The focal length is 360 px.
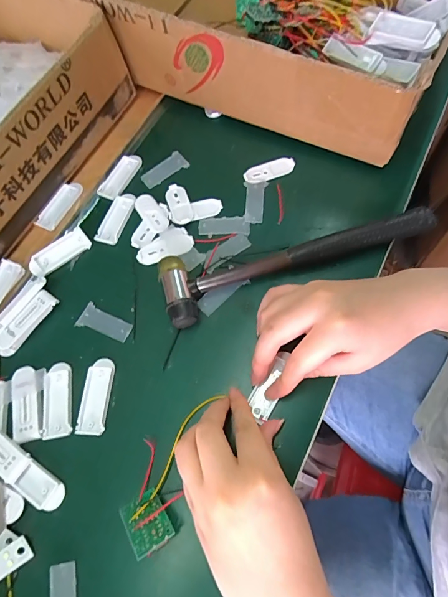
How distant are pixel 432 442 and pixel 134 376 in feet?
1.038

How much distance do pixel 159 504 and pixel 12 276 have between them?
23.1cm

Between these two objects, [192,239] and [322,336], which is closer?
[322,336]

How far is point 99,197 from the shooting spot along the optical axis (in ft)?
1.204

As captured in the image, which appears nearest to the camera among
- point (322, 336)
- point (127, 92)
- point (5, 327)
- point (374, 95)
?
point (322, 336)

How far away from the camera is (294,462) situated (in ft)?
0.809

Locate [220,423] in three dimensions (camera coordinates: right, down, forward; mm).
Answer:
(-1, 83, 233)

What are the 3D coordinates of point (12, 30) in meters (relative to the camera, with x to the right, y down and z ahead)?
(-0.238, -0.302, 0.420)

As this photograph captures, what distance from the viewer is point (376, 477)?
0.498m

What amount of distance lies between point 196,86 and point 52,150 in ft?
0.500

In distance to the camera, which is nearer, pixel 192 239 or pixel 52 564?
pixel 52 564

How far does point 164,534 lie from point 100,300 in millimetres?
190

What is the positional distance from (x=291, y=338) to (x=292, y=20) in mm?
298

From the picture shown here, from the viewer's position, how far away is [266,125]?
1.176 ft

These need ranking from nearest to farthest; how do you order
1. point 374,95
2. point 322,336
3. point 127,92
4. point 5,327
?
point 322,336 < point 374,95 < point 5,327 < point 127,92

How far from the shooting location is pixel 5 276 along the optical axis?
0.326 metres

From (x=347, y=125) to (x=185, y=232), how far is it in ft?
0.556

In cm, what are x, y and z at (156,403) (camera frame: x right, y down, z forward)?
(-5.2, 8.3, 27.9)

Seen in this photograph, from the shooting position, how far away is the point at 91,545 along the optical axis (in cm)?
24.4

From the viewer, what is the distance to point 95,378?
0.942 ft

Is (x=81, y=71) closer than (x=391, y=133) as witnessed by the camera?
No

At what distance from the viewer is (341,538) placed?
0.386 m

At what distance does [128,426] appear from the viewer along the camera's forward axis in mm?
274
